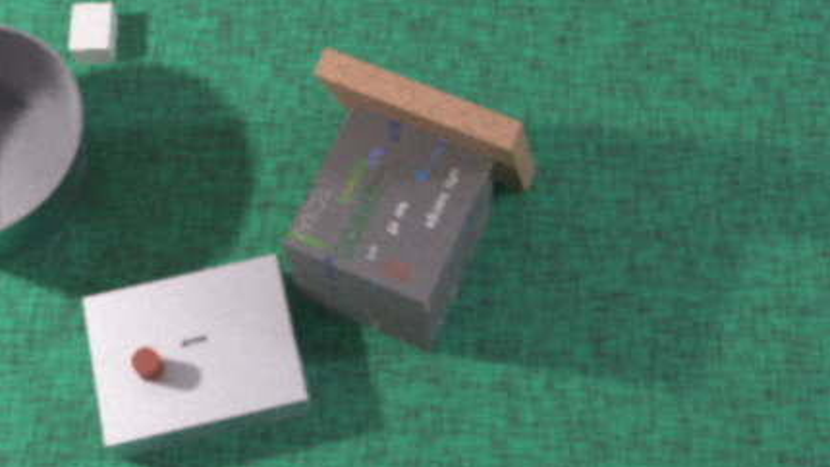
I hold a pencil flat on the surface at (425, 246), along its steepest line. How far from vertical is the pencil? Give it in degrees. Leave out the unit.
90

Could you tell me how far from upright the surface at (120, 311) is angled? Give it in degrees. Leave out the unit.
90

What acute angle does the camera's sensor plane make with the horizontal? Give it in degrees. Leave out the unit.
22

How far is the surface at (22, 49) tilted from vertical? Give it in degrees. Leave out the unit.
11

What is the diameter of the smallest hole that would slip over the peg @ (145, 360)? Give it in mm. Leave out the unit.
16

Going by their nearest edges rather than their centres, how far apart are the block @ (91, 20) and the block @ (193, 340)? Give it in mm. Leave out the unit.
171

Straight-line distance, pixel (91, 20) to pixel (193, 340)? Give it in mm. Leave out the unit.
237

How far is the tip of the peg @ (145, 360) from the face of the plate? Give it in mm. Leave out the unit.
18

